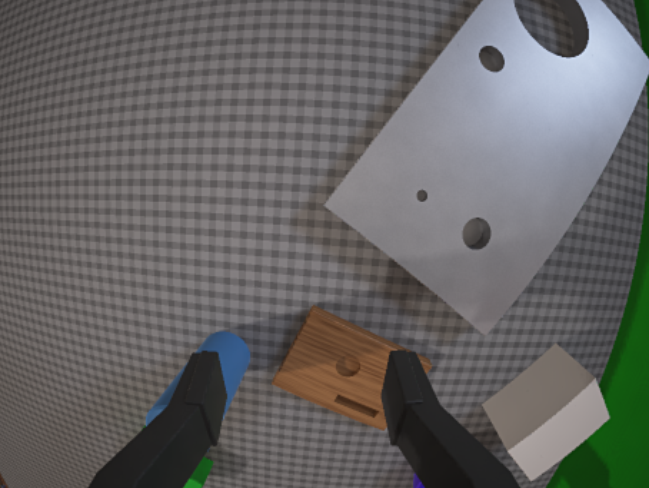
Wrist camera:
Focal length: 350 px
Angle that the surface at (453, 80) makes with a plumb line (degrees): 90
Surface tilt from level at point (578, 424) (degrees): 0
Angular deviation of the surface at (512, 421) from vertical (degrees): 0
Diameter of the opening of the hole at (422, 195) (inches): 0.2
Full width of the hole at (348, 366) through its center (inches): 0.5
